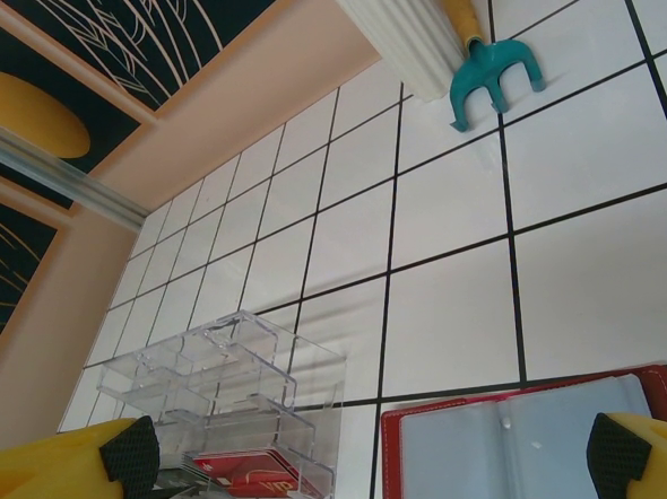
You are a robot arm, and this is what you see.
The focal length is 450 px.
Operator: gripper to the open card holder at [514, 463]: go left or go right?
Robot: Right.
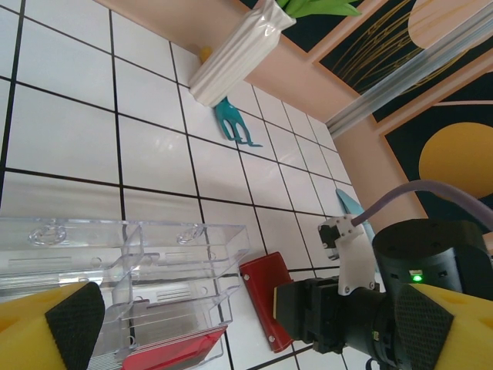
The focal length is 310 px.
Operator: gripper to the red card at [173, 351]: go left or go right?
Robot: Left.
